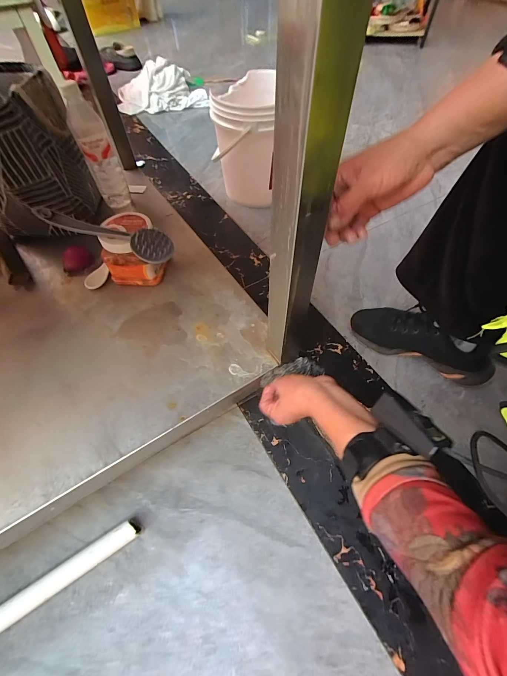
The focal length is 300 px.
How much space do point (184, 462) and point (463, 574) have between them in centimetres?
46.4

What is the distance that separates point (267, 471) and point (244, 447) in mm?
61

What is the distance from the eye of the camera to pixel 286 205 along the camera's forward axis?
25.1 centimetres

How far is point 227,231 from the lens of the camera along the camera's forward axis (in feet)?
2.893

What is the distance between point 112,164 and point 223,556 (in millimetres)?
786

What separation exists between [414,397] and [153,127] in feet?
5.084

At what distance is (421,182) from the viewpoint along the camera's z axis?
1.020ft

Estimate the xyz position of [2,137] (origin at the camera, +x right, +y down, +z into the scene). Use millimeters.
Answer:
(-391, -313, 461)

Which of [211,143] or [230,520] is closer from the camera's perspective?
[230,520]

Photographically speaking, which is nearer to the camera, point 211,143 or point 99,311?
point 99,311

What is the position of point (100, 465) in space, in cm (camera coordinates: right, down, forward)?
(-19.7, 16.4, 38.1)

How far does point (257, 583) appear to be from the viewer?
0.465m

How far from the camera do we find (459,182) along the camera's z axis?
42.4 cm

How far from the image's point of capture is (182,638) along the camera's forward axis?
43.2 cm

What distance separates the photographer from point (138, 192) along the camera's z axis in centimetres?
74.8

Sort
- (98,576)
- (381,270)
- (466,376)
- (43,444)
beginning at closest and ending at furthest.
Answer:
(43,444) < (98,576) < (466,376) < (381,270)

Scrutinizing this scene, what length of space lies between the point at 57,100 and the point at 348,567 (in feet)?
3.277

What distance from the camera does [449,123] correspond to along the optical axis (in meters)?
0.273

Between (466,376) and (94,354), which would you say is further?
(466,376)

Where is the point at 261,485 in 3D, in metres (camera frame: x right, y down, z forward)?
(0.015, 0.271, 0.543)

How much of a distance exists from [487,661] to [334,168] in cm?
32.8

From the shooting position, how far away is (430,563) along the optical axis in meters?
0.212

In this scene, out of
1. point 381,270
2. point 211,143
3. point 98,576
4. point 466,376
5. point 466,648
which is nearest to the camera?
point 466,648
